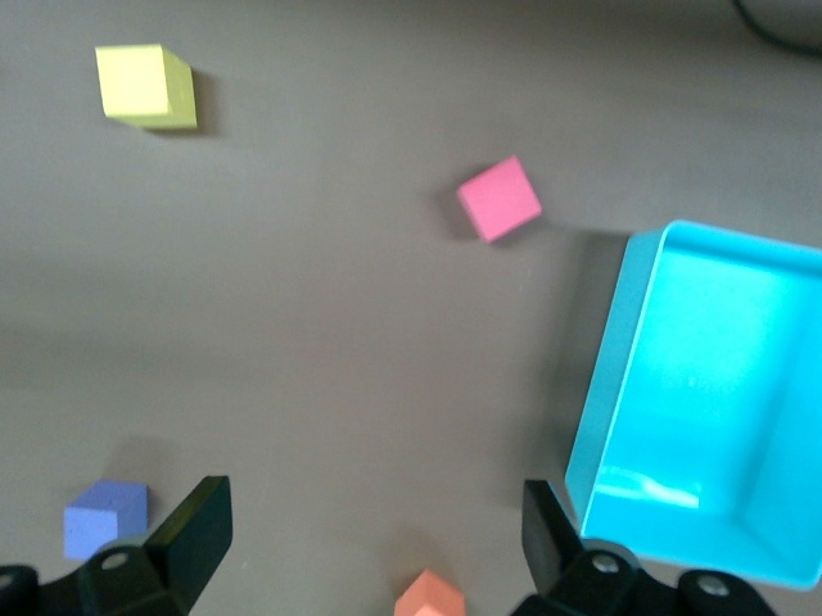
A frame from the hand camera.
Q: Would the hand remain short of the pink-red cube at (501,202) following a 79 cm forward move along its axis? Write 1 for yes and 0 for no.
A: 0
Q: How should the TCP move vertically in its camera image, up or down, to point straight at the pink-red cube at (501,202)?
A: up
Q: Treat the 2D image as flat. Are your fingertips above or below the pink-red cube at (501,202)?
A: below
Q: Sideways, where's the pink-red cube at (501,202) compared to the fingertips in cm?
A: right by 9.7
